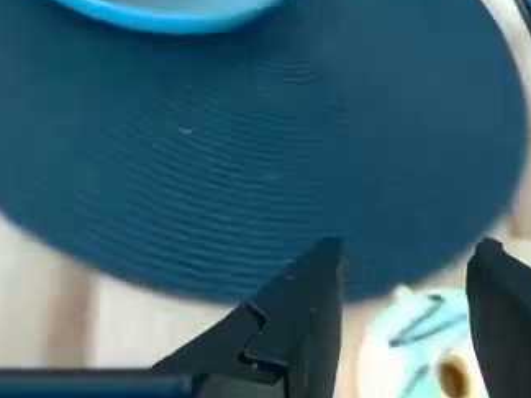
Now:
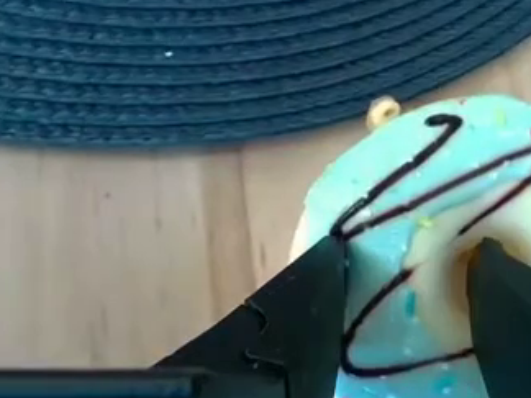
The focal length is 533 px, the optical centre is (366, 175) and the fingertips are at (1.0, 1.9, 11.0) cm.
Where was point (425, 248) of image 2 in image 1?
[432, 357]
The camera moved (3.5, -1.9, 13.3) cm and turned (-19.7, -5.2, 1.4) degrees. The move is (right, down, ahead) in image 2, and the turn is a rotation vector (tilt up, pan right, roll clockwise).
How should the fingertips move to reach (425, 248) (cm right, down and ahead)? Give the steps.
In image 1: (432, 357)
Lens distortion: small
Without the rotation = (432, 357) rotated by (19.7, 5.2, -1.4) degrees = (479, 166)
Shift in y = 166 - 248 = -82 px
Pixels from centre = 166 - 175 = -9 px
Depth = (focal length * move down - pixels from centre * move ahead) / shift = (533 * (-1.9) - (-9) * 13.3) / (-82) = (-1012.7 - (-119.7)) / (-82) = -893 / (-82) = 10.9 cm
Right of the camera = (x - centre x) * depth / focal length = (425 - 366) * 10.9 / 533 = 1.2 cm
Down from the camera = (y - centre y) * depth / focal length = (248 - 175) * 10.9 / 533 = 1.5 cm
Offset = (right, down, depth) - fingertips = (1.2, 1.5, 10.9) - (1.0, 1.9, 11.0) = (0.2, -0.4, -0.1) cm
If I closed now, would that point be between the fingertips? yes
